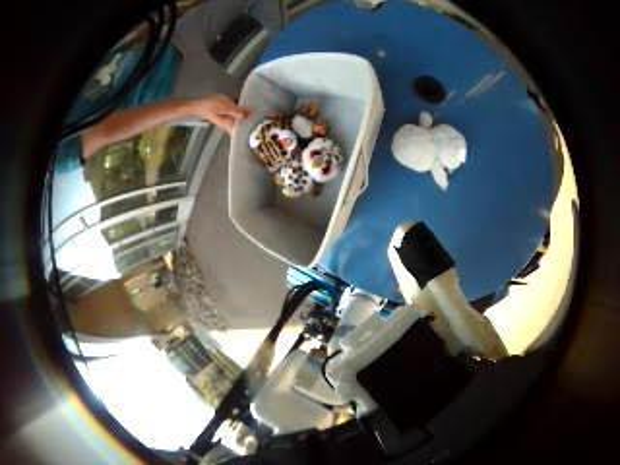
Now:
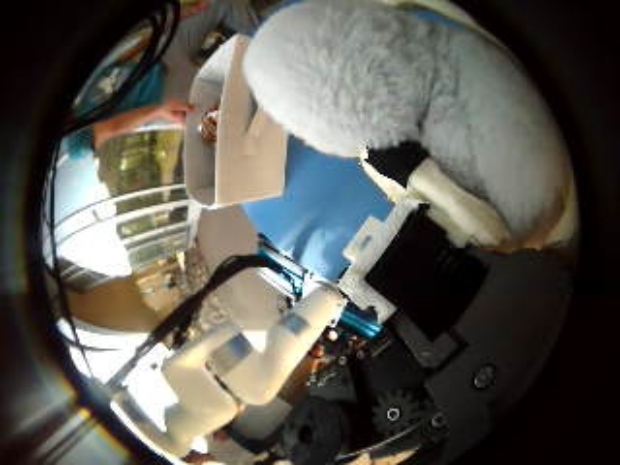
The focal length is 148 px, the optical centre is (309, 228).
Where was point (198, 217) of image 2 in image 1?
[188, 217]
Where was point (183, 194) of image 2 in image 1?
[170, 194]
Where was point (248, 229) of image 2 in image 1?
hidden
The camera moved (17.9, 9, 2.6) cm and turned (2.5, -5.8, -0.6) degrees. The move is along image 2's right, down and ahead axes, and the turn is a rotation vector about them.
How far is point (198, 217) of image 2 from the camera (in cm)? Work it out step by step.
Match in image 1: (188, 217)
Lens distortion: too large to triangulate
Estimated depth ~ 305.0 cm
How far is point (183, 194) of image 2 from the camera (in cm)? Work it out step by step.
Match in image 1: (170, 194)
Lens distortion: too large to triangulate
Estimated depth ~ 222.9 cm
